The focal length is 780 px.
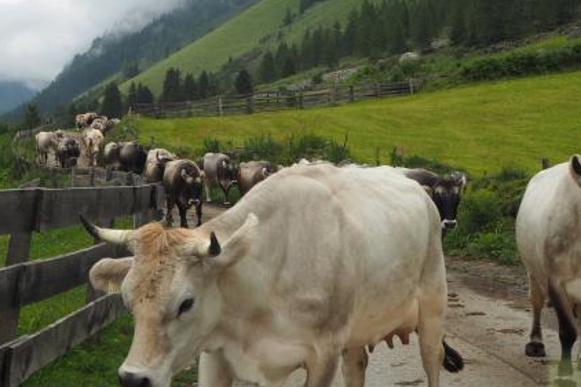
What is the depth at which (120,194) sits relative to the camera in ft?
28.4

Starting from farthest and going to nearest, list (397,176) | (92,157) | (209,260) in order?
(92,157) > (397,176) > (209,260)

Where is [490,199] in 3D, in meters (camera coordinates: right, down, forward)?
(5.02, 0.13, 20.06)

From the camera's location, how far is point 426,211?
6326 mm

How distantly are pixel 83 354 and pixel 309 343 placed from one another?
3395mm

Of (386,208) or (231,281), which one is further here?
(386,208)

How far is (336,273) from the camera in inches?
188

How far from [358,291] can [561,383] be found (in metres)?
3.44

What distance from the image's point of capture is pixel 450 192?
18361 millimetres

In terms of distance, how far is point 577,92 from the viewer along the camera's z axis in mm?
45606

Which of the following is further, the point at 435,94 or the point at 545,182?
the point at 435,94

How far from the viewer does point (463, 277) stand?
15430 mm

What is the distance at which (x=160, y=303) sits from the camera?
4.06 meters

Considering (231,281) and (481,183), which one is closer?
(231,281)

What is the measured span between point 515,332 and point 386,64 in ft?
224

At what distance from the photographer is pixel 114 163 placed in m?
34.9

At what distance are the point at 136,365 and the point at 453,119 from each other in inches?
1606

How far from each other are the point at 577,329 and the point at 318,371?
192 inches

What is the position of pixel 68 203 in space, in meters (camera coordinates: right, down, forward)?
(-1.96, 0.09, 6.79)

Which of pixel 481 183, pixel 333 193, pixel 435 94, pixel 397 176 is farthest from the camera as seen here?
pixel 435 94

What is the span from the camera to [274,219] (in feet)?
15.8

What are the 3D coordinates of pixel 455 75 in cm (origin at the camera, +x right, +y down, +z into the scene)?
(1169, -845, 5655)

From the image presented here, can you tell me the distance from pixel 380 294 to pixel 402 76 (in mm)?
56272
